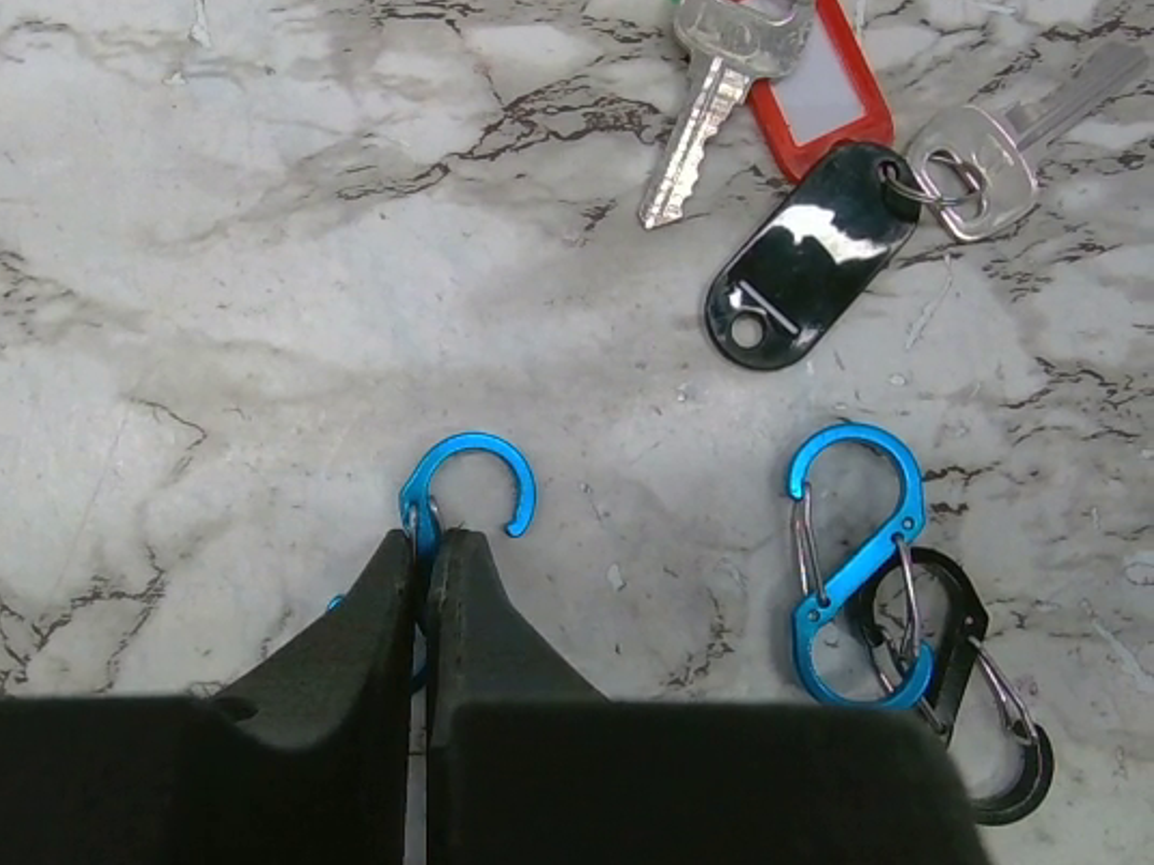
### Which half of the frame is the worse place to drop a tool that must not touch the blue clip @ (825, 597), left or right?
right

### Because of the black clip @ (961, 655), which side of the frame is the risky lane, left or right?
right

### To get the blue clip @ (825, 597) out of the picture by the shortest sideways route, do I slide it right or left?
right

